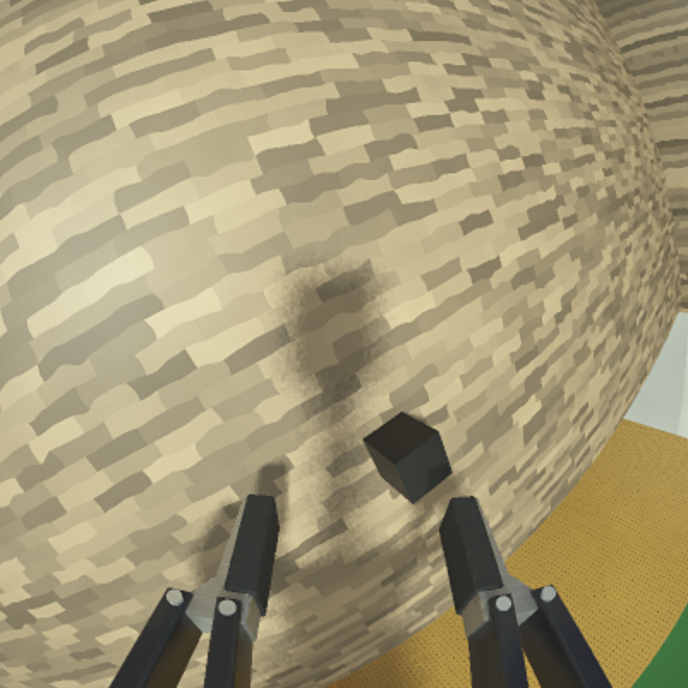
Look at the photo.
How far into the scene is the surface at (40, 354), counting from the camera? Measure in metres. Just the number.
0.096
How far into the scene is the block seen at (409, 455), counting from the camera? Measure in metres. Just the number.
0.135
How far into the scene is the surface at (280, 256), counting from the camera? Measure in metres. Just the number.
0.132
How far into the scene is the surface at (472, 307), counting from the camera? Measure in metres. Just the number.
0.177
